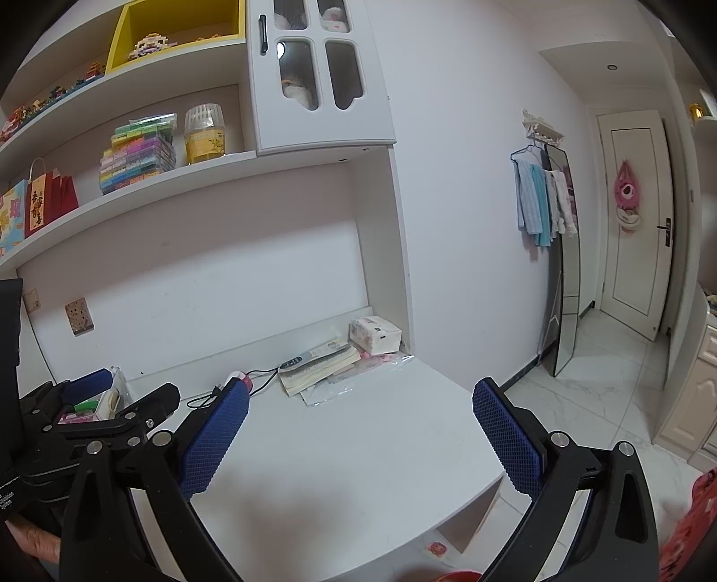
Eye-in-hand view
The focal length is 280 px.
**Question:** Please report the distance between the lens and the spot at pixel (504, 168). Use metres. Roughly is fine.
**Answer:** Looks like 1.03 m.

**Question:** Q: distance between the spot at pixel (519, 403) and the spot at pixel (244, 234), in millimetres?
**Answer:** My estimate is 1602 mm.

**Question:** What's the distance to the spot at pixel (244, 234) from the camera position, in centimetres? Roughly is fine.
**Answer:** Around 65 cm.

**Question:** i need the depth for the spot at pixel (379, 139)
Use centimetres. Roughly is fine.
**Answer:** I'd say 50 cm.

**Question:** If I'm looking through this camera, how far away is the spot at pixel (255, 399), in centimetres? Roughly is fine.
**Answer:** The depth is 63 cm.

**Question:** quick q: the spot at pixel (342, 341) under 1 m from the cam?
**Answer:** yes

